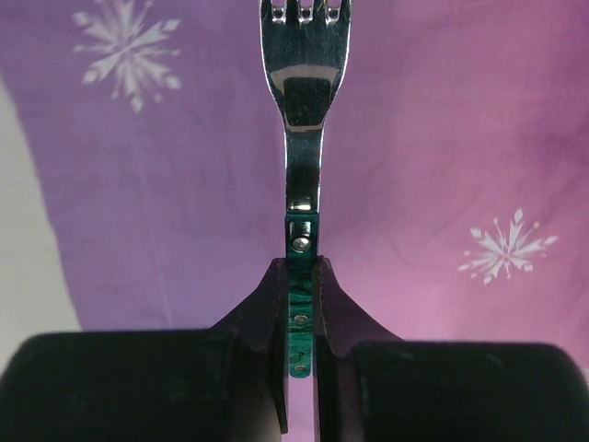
further back: pixel (347, 217) or pixel (282, 328): pixel (347, 217)
pixel (147, 78) camera depth (millimeters): 139
greater camera distance (pixel (296, 238), pixel (168, 413)): pixel (296, 238)
